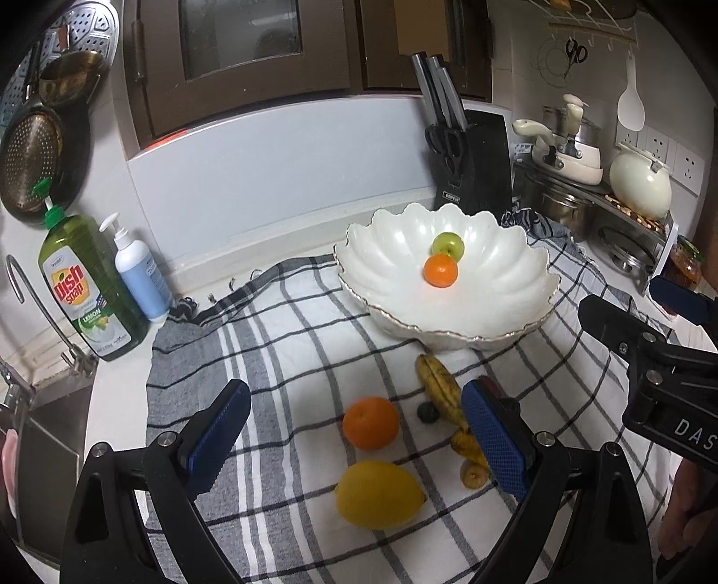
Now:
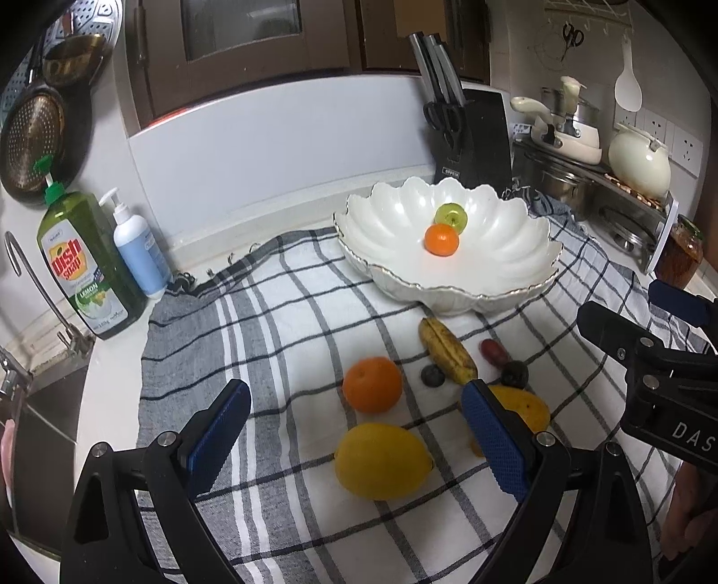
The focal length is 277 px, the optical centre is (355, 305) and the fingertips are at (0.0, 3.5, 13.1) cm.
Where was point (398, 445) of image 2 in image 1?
[394, 480]
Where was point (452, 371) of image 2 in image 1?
[446, 411]
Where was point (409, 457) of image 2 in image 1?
[404, 491]
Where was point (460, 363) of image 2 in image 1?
[454, 404]
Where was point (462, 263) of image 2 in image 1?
[461, 294]
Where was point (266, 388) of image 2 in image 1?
[270, 421]
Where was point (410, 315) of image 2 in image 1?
[408, 350]
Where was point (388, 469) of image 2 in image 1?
[384, 501]
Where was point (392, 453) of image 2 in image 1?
[388, 488]
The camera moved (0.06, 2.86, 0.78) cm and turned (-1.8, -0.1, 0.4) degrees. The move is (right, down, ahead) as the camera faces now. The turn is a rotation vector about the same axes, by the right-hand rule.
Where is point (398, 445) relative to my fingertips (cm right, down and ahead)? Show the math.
In image 1: (394, 480)
Lens distortion: too large to triangulate
Depth by eye ≈ 15.1 cm
Right of the camera ≈ 2.6 cm
Down from the camera ≈ 8.5 cm
From the fingertips = (right, down, depth) − fingertips = (2.6, 8.5, 15.1) − (0.0, 3.5, 13.1) = (2.6, 5.0, 2.0) cm
If I closed now, would that point be between the fingertips? no
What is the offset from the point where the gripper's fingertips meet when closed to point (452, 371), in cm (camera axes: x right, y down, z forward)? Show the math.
In image 1: (446, 411)
Lens distortion: too large to triangulate
Depth by eye ≈ 20.2 cm
Right of the camera ≈ 7.5 cm
Down from the camera ≈ 5.2 cm
From the fingertips = (right, down, depth) − fingertips = (7.5, 5.2, 20.2) − (0.0, 3.5, 13.1) = (7.5, 1.7, 7.1) cm
If I closed now, would that point be between the fingertips? no
